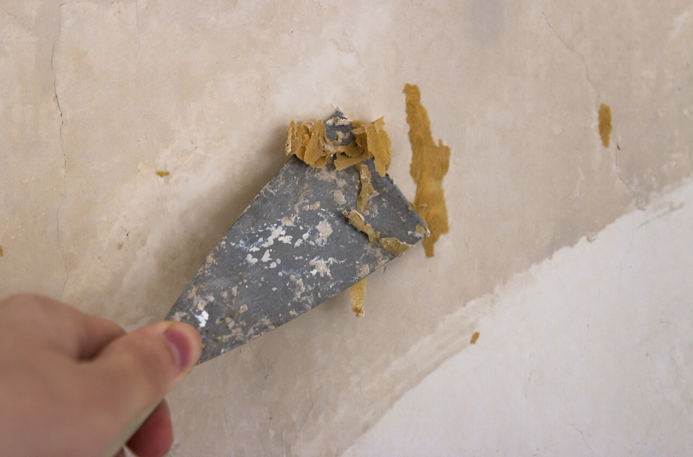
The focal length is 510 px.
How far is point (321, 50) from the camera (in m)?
0.23
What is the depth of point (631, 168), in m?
0.26
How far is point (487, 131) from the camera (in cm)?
24.4
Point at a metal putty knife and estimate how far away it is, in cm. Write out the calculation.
Position in the image: (292, 251)
Endpoints: (193, 326), (388, 176)
Size in the image = √((388 − 193)² + (326 − 176)²) = 246 px
Real size ≈ 10.5 cm
Depth = focal length × real size ÷ size in the image = 510 × 10.5 ÷ 246 = 21.8 cm
